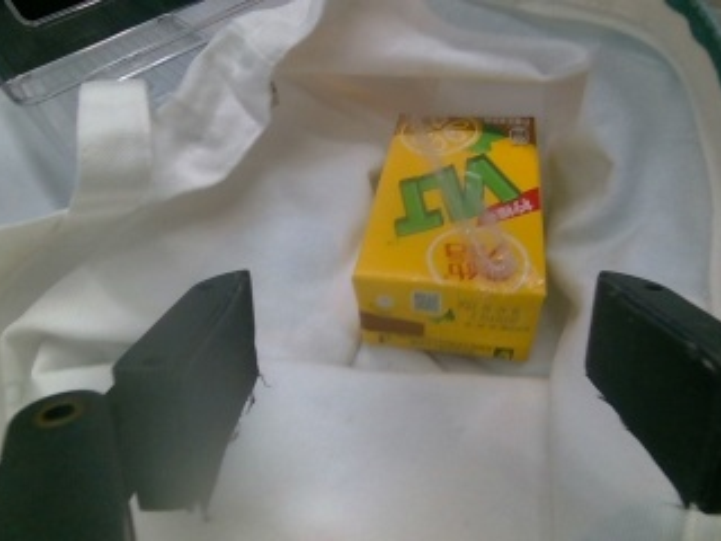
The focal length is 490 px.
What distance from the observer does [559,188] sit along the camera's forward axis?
0.21 meters

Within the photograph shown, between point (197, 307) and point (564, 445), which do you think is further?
point (564, 445)

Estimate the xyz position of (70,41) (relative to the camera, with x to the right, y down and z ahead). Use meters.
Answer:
(-0.244, -0.193, 0.419)

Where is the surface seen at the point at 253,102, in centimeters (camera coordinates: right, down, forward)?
(-4.7, -7.4, 21.7)

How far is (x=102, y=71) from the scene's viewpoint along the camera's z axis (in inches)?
16.37

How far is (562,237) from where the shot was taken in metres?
0.19

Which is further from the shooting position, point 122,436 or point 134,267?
point 134,267

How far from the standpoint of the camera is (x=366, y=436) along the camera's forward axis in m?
0.16

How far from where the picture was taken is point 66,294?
0.19m

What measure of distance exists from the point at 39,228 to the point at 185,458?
5.91 inches

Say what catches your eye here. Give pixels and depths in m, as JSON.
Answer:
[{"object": "yellow drink carton", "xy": [454, 242], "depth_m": 0.173}, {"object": "soft white tote bag", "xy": [239, 226], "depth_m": 0.229}]

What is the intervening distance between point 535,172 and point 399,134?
0.206ft

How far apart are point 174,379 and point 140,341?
0.01 metres

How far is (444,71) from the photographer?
203mm

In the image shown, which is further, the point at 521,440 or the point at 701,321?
the point at 521,440

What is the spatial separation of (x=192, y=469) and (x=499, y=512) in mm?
99

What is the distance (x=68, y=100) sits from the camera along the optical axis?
0.39 meters

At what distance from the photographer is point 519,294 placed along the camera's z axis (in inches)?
6.19
